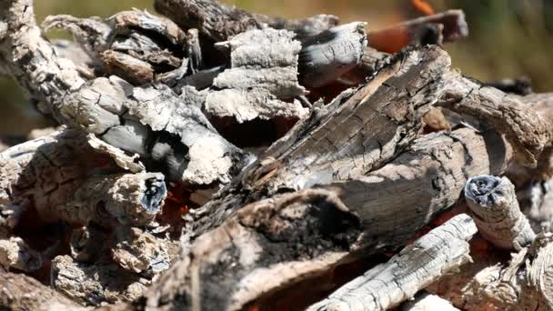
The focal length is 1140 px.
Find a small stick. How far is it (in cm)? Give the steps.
Position in the image: (497, 212)
Endpoints: (475, 177), (521, 247)
Size in pixels = sqrt((521 - 475)^2 + (247 - 177)^2) = 84 px
Actual size ≈ 5.9 cm
Distance = focal length * actual size / size in pixels = 1140 * 5.9 / 84 = 80.1 cm
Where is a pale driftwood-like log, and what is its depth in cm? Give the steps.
Position in the image: (111, 200)
Endpoints: (38, 212), (165, 191)
Size in pixels = sqrt((165 - 38)^2 + (212 - 191)^2) = 129 px
Actual size ≈ 8.8 cm
Distance = focal length * actual size / size in pixels = 1140 * 8.8 / 129 = 77.8 cm
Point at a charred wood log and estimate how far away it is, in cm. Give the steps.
Position in the image: (421, 32)
Endpoints: (369, 43), (466, 22)
Size in pixels = sqrt((466 - 369)^2 + (43 - 22)^2) = 99 px
Actual size ≈ 8.9 cm
Distance = focal length * actual size / size in pixels = 1140 * 8.9 / 99 = 102.5 cm
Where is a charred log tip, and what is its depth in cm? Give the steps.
Position in the image: (154, 195)
Endpoints: (150, 212), (156, 177)
Size in pixels = sqrt((156 - 150)^2 + (212 - 177)^2) = 36 px
Actual size ≈ 2.3 cm
Distance = focal length * actual size / size in pixels = 1140 * 2.3 / 36 = 72.8 cm
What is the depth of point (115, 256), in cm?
77.3
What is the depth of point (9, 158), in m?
0.845
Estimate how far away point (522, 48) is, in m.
1.383
